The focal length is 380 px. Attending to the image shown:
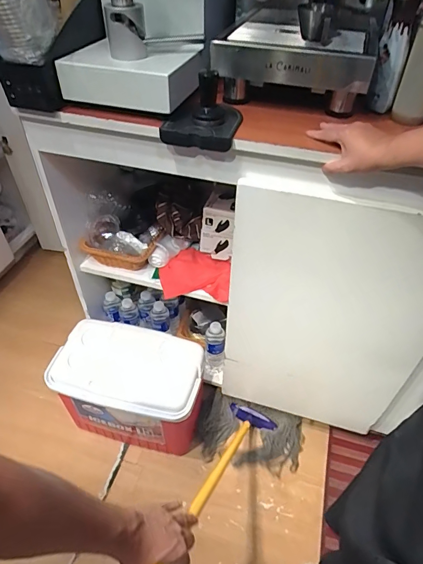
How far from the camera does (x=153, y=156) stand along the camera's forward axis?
0.731 meters

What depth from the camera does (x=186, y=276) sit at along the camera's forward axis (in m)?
0.995

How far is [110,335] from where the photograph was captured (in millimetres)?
1072

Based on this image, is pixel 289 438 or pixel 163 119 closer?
pixel 163 119

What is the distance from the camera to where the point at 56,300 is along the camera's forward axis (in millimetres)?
1538

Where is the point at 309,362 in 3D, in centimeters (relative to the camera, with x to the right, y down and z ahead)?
(26.1, 21.6, 102.4)

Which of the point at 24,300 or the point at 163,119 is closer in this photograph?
the point at 163,119

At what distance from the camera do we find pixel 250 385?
1149mm

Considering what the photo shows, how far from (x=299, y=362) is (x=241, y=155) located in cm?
59.7

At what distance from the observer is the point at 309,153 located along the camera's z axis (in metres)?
0.637

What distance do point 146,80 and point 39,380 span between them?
1.076 m

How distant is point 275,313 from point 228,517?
577 mm

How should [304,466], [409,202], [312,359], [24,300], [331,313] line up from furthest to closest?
[24,300], [304,466], [312,359], [331,313], [409,202]

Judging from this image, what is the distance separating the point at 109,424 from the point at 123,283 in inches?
16.48

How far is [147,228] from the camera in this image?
3.345 ft

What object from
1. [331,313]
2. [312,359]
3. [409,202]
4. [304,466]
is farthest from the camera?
[304,466]

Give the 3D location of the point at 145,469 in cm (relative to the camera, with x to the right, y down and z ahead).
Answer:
(-19.6, 56.0, 114.7)

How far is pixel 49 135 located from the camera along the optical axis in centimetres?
76.7

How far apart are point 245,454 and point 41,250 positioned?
1278mm

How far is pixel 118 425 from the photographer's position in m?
1.083

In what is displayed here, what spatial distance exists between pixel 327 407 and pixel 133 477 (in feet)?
1.981

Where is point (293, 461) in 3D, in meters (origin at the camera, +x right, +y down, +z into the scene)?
(0.247, 0.539, 1.149)

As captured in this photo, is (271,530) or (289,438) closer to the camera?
(271,530)
